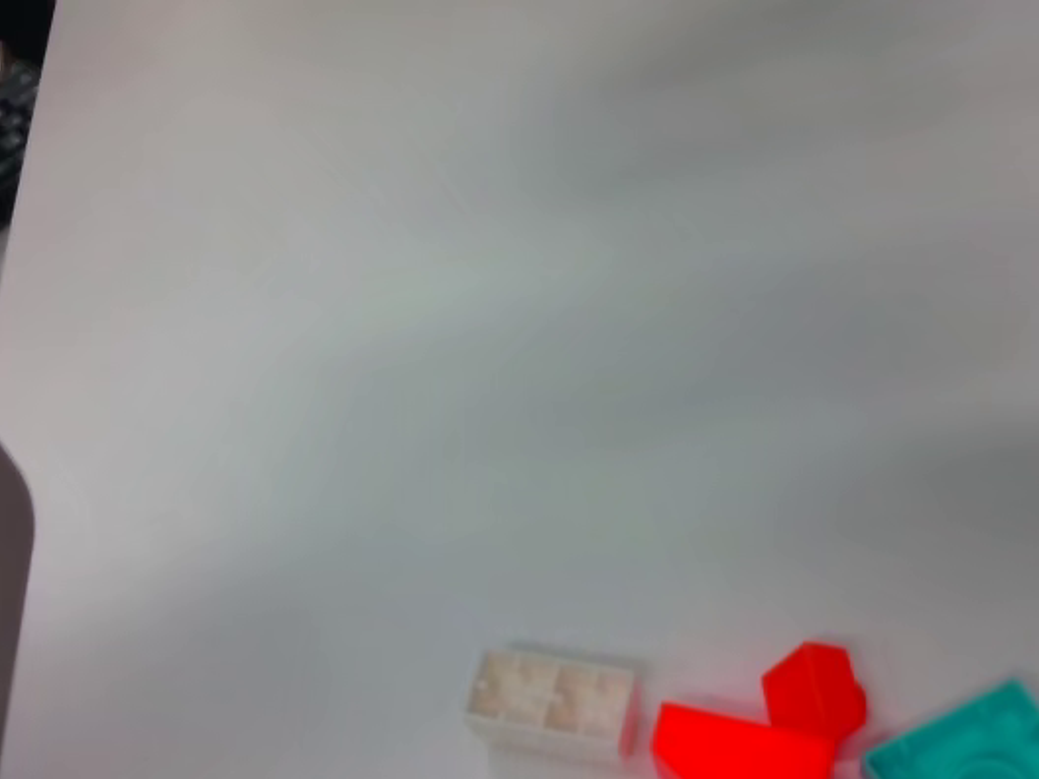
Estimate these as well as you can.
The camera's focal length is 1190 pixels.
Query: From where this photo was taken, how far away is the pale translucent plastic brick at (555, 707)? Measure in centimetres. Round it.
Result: 23 centimeters
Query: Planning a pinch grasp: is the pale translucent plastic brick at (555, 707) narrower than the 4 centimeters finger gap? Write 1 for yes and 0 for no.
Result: 1
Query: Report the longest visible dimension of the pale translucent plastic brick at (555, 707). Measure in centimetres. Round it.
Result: 3 centimeters
